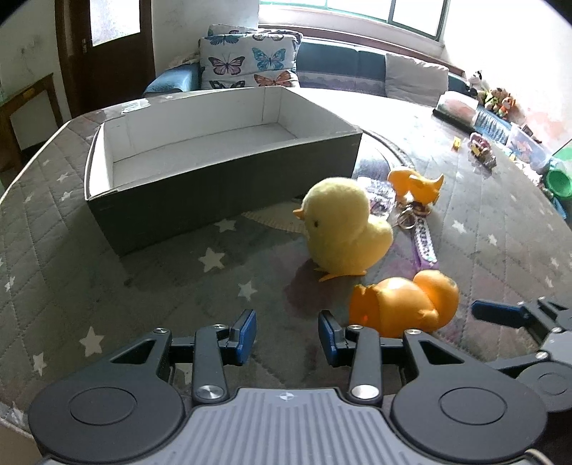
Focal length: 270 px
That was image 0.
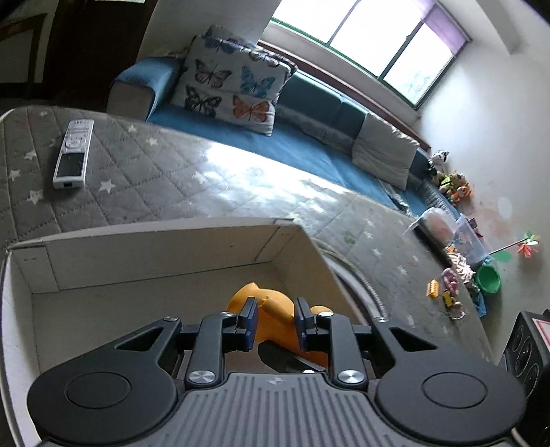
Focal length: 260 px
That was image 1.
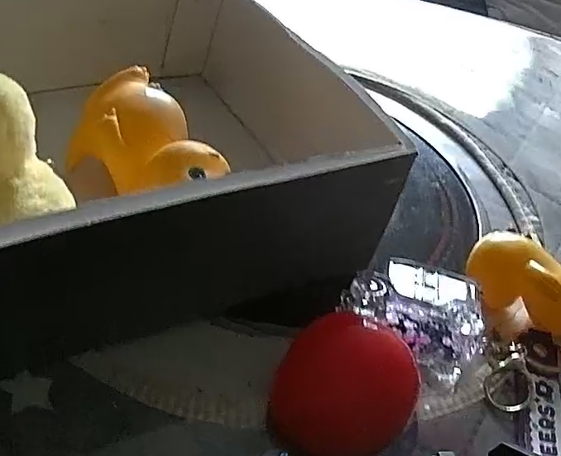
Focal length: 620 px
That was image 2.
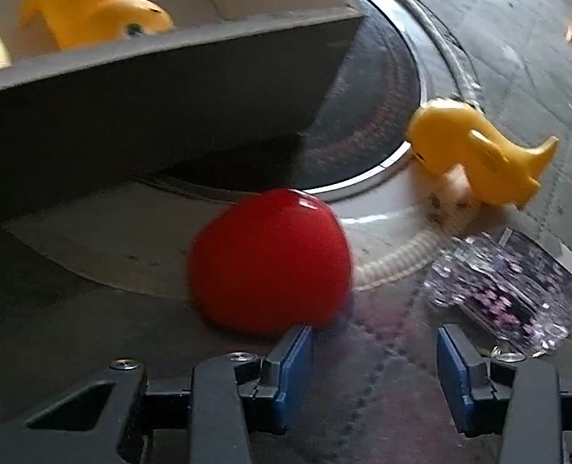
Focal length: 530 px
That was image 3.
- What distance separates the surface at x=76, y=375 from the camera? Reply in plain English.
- It's about 15.7 cm away.
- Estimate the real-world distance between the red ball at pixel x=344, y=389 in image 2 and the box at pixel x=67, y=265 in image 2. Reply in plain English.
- My estimate is 10.1 cm.
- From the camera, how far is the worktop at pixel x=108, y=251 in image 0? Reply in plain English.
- It's about 22.2 cm away.
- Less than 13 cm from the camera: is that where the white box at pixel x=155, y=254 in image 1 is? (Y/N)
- N
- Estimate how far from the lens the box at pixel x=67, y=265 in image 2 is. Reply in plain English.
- Close to 18.2 cm.
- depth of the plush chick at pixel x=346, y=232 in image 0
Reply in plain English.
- Depth: 17.9 cm.
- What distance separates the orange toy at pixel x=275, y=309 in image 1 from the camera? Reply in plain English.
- Roughly 15.6 cm from the viewpoint.
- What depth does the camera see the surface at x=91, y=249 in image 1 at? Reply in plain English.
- Depth: 15.3 cm.
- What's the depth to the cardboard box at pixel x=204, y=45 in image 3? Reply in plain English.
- Looks like 15.5 cm.
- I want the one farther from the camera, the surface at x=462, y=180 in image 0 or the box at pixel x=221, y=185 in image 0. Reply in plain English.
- My answer is the surface at x=462, y=180 in image 0.
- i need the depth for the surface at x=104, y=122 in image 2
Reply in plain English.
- That's 24.9 cm.
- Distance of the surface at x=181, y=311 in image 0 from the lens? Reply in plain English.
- Approximately 19.4 cm.
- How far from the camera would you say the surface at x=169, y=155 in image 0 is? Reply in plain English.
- Close to 32.0 cm.
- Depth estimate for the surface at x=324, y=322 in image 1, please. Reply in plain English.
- About 10.7 cm from the camera.
